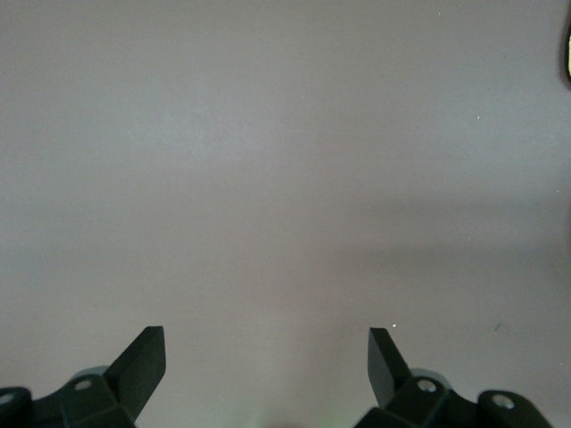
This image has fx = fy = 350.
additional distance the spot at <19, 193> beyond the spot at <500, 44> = 9.1 cm
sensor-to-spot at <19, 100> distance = 61.9 cm
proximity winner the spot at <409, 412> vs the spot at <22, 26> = the spot at <409, 412>
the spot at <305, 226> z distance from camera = 62.4 cm
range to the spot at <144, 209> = 63.8 cm
